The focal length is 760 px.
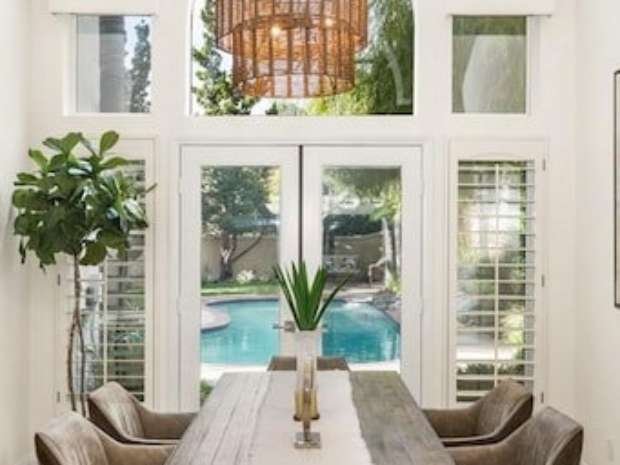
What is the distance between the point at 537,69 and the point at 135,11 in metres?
2.59

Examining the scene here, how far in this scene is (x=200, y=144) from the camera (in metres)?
4.83

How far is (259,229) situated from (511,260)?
162 cm

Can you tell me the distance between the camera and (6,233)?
14.3 ft

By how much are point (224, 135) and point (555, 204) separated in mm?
2139

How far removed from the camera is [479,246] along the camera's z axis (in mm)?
4815

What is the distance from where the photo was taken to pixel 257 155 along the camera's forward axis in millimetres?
4838

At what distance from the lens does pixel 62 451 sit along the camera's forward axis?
2481 mm

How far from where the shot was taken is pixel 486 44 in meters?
4.91

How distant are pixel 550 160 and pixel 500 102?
488 millimetres

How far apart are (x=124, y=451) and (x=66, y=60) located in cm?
289

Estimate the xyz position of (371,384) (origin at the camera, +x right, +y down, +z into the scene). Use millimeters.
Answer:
(293, 722, 3607)

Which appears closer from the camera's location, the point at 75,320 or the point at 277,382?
the point at 277,382

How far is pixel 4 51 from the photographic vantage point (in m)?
4.38

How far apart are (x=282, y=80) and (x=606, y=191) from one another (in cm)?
206

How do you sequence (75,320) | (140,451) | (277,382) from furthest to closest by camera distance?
(75,320) → (277,382) → (140,451)

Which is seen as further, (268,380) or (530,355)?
(530,355)

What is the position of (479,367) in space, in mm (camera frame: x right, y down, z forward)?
(1076, 862, 4836)

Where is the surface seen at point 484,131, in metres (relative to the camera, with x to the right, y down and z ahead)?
(1.10, -0.64, 4.82)

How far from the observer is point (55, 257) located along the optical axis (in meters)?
4.48

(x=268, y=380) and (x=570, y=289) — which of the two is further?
(x=570, y=289)

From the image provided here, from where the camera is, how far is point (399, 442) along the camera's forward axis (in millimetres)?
2607

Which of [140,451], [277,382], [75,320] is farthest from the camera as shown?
[75,320]
